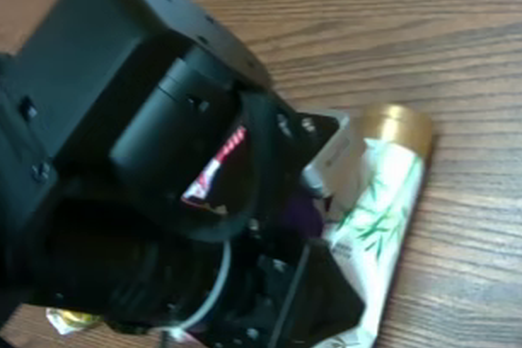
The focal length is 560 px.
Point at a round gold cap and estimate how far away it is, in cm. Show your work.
Pixel: (393, 123)
Edges: (362, 113), (430, 138)
Size in pixels = √((430 - 362)² + (138 - 113)²) = 72 px
Actual size ≈ 4.7 cm
Depth = focal length · actual size / size in pixels = 560 · 4.7 / 72 = 36.6 cm
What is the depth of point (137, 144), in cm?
17.2
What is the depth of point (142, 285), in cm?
21.5
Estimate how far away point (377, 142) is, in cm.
34.4
